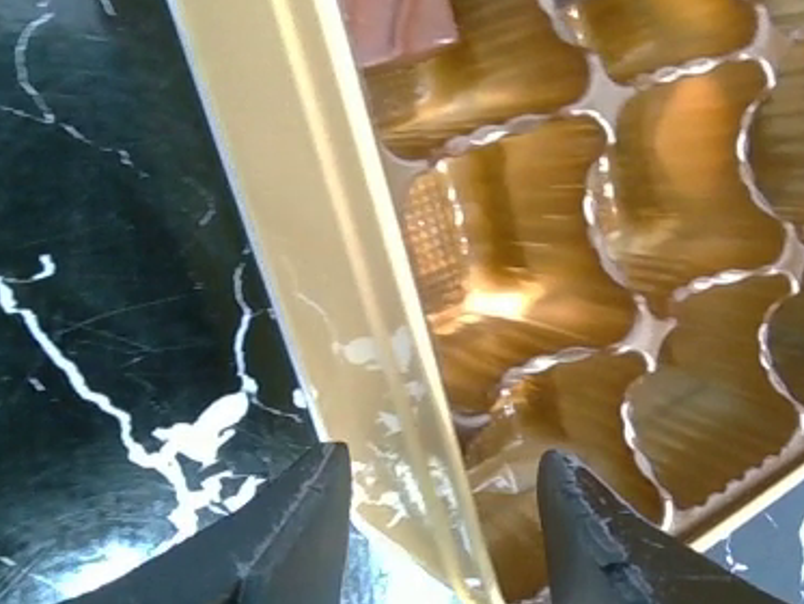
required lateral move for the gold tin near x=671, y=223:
Right
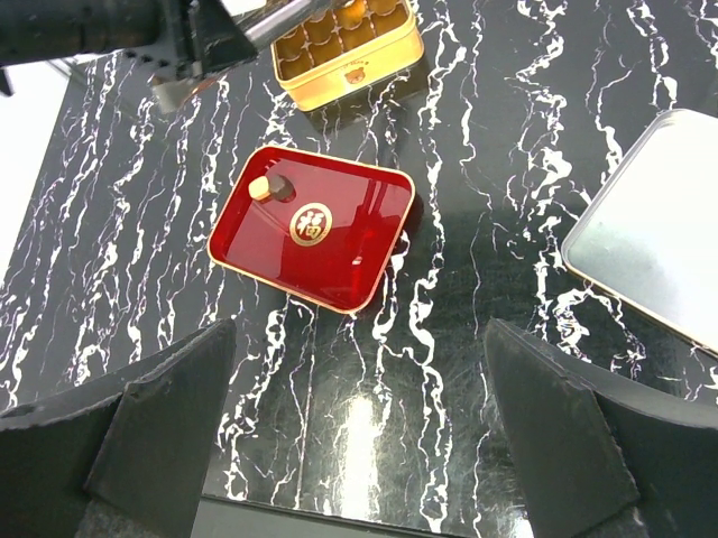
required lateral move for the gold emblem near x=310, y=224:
Left
